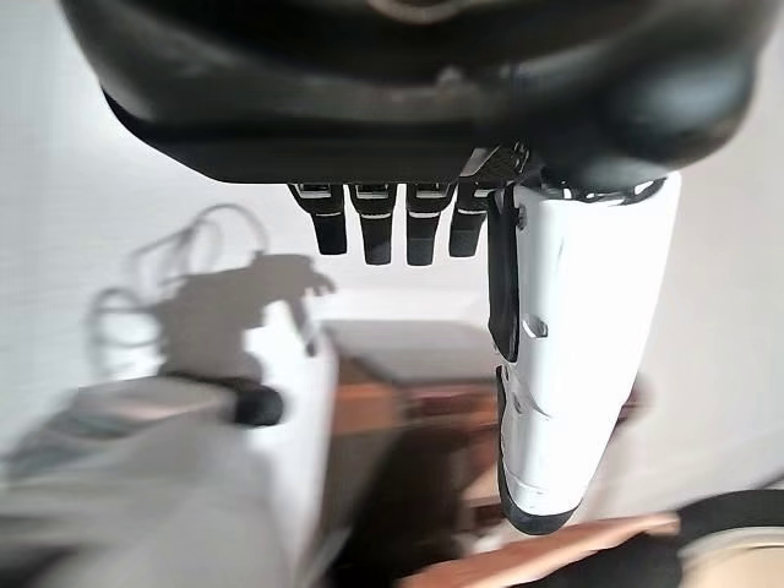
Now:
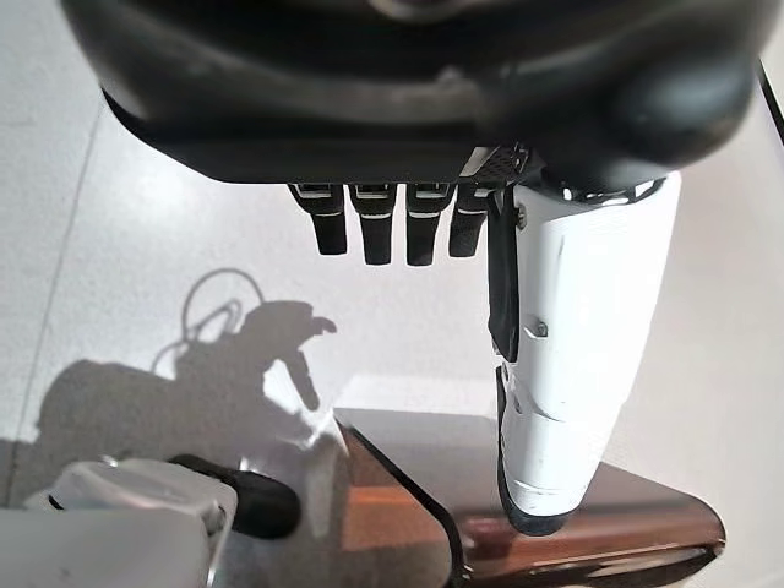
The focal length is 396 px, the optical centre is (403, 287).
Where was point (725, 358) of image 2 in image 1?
[690, 259]
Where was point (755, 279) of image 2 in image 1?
[727, 181]
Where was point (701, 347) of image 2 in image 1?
[667, 249]
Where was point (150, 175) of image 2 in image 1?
hidden
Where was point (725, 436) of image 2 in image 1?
[683, 331]
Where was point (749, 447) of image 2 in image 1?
[704, 339]
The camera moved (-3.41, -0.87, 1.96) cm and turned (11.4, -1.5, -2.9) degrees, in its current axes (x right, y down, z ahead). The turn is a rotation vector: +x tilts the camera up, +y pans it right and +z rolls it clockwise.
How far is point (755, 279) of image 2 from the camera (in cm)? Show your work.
Match in image 1: (727, 181)
Lens distortion: small
With the camera's turn undone = (727, 181) rotated by (-11.4, 1.5, 2.9) degrees = (738, 277)
Parallax in x = 738 - 755 = -17 px
Pixels from centre = 738 - 403 = 335 px
Depth = (focal length * move right - pixels from centre * move ahead) / parallax = (396 * (-3.41) - 335 * 1.96) / (-17) = (-1350.36 - 656.6) / (-17) = -2006.96 / (-17) = 118.1 cm
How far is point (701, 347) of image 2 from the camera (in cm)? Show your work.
Match in image 1: (667, 249)
Lens distortion: small
With the camera's turn undone = (667, 249) rotated by (-11.4, 1.5, 2.9) degrees = (683, 342)
Parallax in x = 683 - 701 = -18 px
Pixels from centre = 683 - 403 = 280 px
Depth = (focal length * move right - pixels from centre * move ahead) / parallax = (396 * (-3.41) - 280 * 1.96) / (-18) = (-1350.36 - 548.8) / (-18) = -1899.16 / (-18) = 105.5 cm
